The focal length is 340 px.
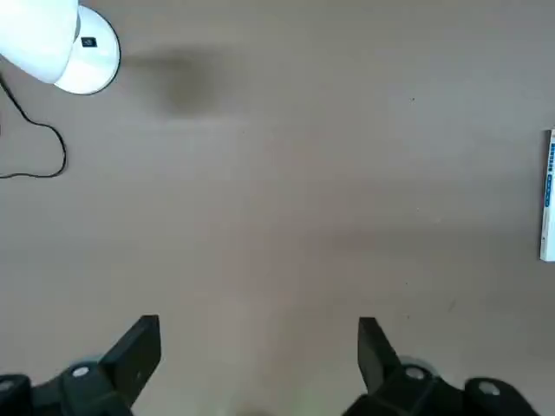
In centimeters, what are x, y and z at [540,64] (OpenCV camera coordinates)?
(44.4, -25.2, 56.7)

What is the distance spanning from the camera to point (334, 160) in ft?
1.966

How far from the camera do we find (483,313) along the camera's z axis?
2.128ft

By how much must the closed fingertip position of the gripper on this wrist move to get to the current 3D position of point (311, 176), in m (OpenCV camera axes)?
(0.067, -0.116, 0.449)

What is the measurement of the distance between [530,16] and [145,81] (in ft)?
2.148

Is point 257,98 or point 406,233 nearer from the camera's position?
point 257,98

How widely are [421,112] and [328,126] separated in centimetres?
16.5

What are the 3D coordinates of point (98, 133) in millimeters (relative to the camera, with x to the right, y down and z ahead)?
(-321, -140, 594)

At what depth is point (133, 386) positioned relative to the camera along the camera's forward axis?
0.119 meters

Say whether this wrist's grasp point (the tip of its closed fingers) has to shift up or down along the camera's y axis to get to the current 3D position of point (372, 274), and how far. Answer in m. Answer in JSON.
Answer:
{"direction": "down", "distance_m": 0.066}

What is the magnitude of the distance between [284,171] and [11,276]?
563mm

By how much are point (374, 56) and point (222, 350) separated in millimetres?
613

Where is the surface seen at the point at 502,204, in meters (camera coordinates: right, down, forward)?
(0.408, -0.016, 0.609)

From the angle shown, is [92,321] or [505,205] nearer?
[505,205]

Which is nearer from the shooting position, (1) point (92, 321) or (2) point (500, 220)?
(2) point (500, 220)

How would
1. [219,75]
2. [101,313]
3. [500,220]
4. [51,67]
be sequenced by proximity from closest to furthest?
[51,67] < [219,75] < [500,220] < [101,313]

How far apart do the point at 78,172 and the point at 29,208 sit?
0.119 meters

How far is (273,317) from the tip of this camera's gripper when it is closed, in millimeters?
521

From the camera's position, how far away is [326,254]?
2.068ft

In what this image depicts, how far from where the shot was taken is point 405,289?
2.103 ft

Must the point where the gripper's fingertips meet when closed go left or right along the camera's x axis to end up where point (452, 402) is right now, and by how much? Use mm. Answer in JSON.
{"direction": "right", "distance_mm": 56}

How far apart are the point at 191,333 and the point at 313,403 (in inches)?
11.42

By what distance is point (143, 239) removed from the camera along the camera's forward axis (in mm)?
628

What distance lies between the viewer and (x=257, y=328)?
25.93 inches

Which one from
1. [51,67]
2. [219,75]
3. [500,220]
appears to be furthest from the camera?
[500,220]

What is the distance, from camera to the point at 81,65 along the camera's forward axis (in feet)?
1.814

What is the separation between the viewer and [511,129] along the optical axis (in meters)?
0.586
